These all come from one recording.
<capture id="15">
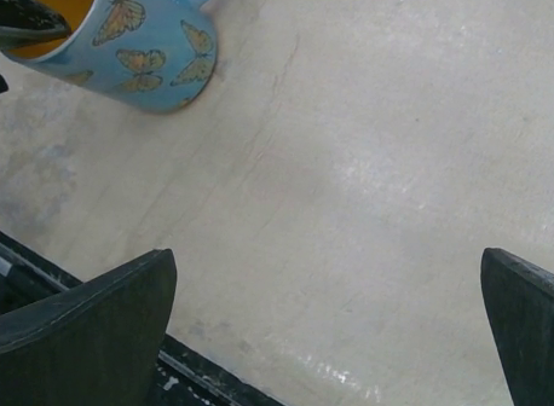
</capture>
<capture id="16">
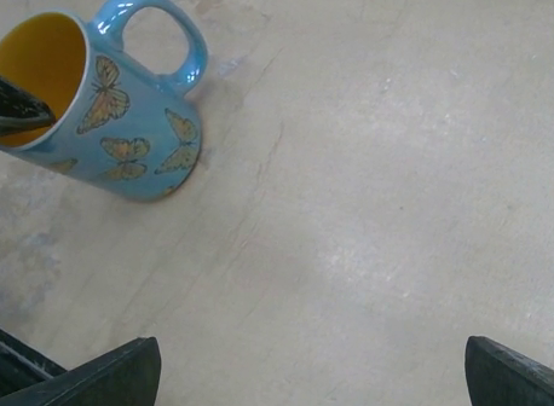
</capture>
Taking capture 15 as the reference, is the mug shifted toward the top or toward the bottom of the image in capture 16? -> toward the bottom
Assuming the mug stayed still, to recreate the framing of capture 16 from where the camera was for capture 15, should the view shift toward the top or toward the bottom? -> toward the top
